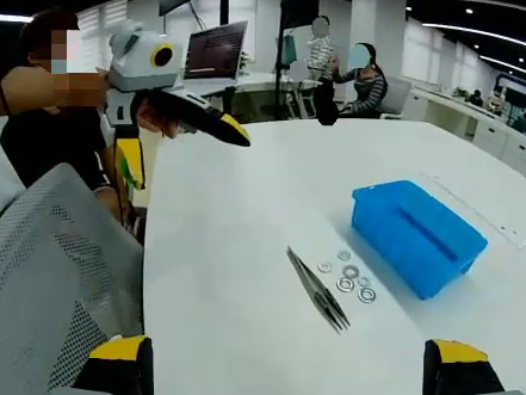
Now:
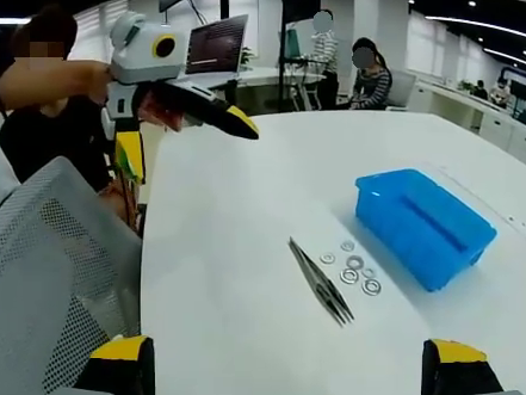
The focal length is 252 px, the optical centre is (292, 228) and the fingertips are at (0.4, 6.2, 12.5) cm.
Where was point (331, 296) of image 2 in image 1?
[329, 304]
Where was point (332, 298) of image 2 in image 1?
[329, 306]
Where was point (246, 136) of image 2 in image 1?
[239, 144]
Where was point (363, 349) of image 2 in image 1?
[358, 354]
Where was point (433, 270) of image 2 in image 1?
[426, 278]
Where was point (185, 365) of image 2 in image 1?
[186, 370]
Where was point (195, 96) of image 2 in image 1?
[189, 104]
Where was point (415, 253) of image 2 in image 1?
[409, 262]
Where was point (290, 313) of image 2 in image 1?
[288, 320]
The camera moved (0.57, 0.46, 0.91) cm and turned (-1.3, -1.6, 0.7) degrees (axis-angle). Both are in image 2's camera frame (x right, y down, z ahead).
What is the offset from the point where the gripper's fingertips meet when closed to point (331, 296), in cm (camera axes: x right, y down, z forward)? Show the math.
In image 1: (329, 304)
Lens distortion: small
Corrected for the turn = (329, 304) rotated by (1.3, 1.6, -0.7) degrees = (337, 298)
Disparity in x = 337 - 331 = 6 px, too small to triangulate
Depth: about 23.7 cm
Right of the camera: about 3.8 cm
Down from the camera: about 6.6 cm
From the fingertips = (right, down, depth) - fingertips = (3.8, 6.6, 23.7) - (0.4, 6.2, 12.5) = (3.4, 0.4, 11.2) cm
Is that point where the fingertips would close? no
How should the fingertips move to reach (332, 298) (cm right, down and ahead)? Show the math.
In image 1: (329, 306)
Lens distortion: small
Corrected for the turn = (329, 306) rotated by (1.3, 1.6, -0.7) degrees = (337, 300)
Disparity in x = 337 - 332 = 5 px, too small to triangulate
Depth: about 23.4 cm
Right of the camera: about 3.8 cm
Down from the camera: about 6.8 cm
From the fingertips = (right, down, depth) - fingertips = (3.8, 6.8, 23.4) - (0.4, 6.2, 12.5) = (3.4, 0.6, 10.9) cm
Is that point where the fingertips would close? no
